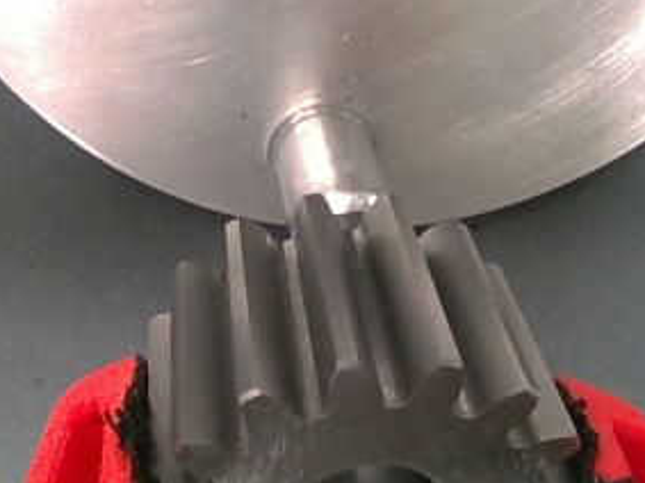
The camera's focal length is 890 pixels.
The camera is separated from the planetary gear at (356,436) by 8cm.
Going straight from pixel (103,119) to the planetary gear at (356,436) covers 7cm.
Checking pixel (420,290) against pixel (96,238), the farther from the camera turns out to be pixel (96,238).
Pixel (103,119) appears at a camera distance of 12cm.
